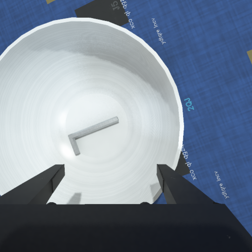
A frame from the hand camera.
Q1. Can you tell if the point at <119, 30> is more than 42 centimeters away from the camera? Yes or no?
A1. no

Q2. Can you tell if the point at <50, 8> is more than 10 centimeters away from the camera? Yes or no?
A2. yes

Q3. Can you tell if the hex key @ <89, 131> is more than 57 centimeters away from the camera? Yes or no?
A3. no

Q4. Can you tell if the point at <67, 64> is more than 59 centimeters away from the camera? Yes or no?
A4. no

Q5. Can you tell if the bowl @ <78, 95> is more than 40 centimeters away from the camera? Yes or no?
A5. no

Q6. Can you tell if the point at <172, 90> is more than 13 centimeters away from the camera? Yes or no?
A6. yes

